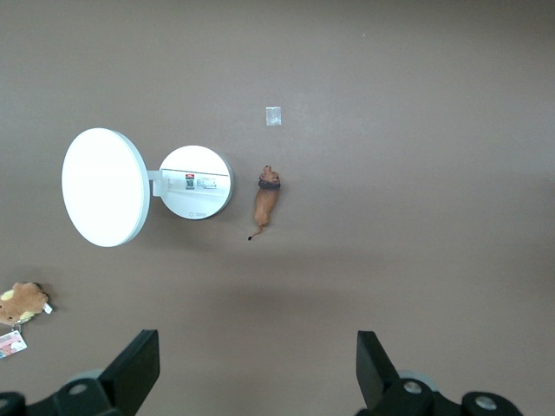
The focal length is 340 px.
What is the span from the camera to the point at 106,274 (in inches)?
22.99

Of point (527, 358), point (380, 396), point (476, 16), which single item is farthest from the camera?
point (527, 358)

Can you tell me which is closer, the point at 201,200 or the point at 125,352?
the point at 125,352

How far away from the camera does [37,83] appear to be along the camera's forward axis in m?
0.553

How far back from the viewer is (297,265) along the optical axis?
574 millimetres

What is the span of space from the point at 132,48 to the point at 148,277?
38.3 centimetres

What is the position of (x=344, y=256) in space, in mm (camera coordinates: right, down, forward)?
(109, 77, 570)

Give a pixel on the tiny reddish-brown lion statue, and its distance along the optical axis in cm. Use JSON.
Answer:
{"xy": [267, 198], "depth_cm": 50.7}

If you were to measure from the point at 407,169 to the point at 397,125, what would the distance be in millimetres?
74

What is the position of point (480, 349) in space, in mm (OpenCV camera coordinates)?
(350, 241, 581)

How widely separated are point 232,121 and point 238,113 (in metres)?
0.016

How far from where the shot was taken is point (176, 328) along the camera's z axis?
59.0 centimetres

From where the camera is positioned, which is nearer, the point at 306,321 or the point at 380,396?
the point at 380,396

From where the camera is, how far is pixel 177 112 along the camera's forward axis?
1.814 feet

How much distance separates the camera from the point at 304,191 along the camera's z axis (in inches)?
22.10

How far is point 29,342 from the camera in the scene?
0.601 meters

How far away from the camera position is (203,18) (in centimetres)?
53.6

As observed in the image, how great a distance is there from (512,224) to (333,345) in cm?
36.5
